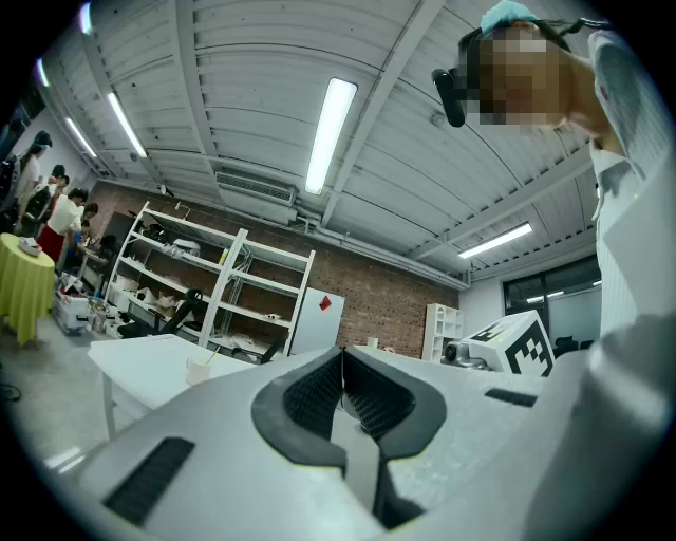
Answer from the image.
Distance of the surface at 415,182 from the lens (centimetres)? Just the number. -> 174.4
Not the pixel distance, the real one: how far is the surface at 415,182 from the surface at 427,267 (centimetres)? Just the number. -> 181.4
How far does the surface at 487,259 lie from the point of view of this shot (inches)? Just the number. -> 107.4
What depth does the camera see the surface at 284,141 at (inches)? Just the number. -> 61.0
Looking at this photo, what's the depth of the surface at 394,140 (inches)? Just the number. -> 52.5
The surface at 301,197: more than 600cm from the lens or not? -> No.
